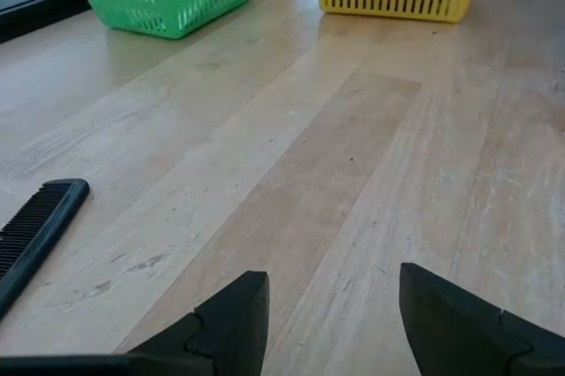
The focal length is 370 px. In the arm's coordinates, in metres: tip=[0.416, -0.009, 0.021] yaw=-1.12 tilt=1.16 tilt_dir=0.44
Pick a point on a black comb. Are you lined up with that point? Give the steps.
Black comb: pixel (10, 260)
Where the gripper would land if it went straight down: (325, 327)
Gap right in the picture ≈ -0.126 m
Gap up in the picture ≈ 0.030 m
Picture right, in the arm's axes = (cos(yaw), sin(yaw)) = (cos(-1.12), sin(-1.12)) = (0.436, -0.900)
Picture up, in the arm's axes = (-sin(yaw), cos(yaw)) = (0.900, 0.436)
Move = gap right * picture right + gap up * picture up = -0.126 * (0.436, -0.900) + 0.030 * (0.900, 0.436) = (-0.028, 0.126) m
Target = tip + move = (0.416, -0.009) + (-0.028, 0.126) = (0.388, 0.117) m
Distance to move = sqrt((-0.028)^2 + 0.126^2) = 0.129 m
Lined up (within 0.02 m)? 0.129 >= 0.02, so no
